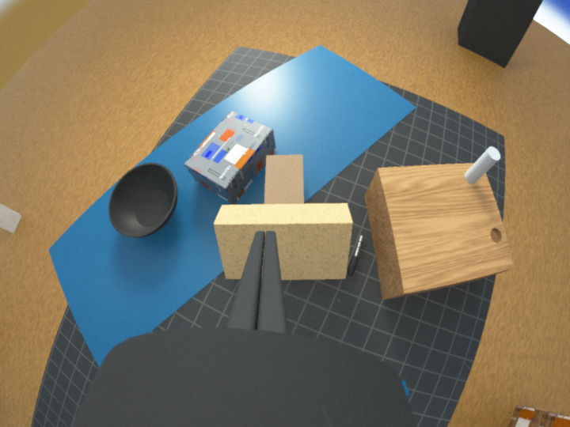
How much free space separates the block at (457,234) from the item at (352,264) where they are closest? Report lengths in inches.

About 0.5 inches.

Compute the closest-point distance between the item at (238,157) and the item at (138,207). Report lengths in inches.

About 0.8 inches.

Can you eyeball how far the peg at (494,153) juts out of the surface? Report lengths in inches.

About 2.3 inches.

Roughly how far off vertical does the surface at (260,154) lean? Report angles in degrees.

About 0°.

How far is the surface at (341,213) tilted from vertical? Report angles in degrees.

About 53°.

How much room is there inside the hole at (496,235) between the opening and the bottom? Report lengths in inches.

About 0.3 inches.

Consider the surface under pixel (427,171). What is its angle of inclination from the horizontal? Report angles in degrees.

About 0°.

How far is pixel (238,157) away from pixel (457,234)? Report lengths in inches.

About 11.0 inches.

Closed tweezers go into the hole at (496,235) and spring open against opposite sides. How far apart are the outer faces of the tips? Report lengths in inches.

About 0.8 inches.

